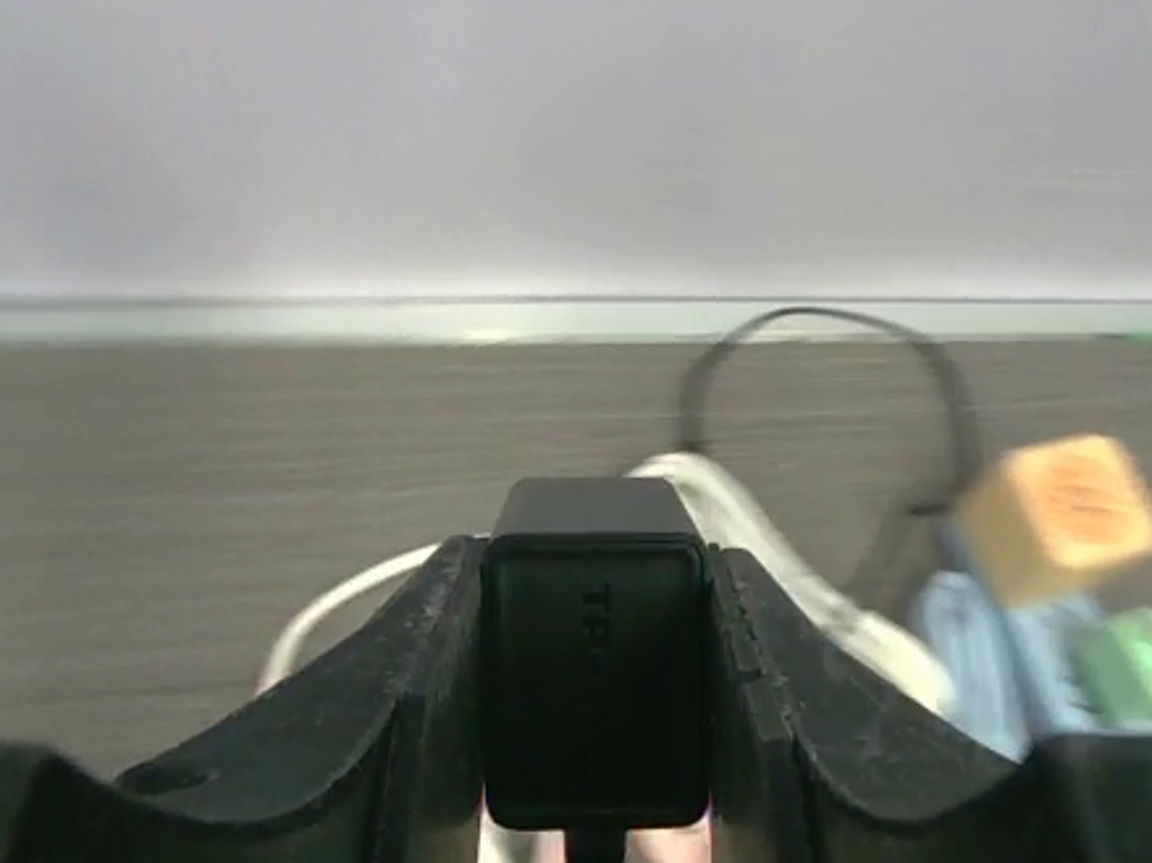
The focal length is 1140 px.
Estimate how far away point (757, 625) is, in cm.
11.1
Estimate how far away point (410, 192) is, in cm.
51.3
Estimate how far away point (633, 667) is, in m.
0.125
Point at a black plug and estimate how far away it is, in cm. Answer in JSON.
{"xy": [591, 562], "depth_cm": 12.4}
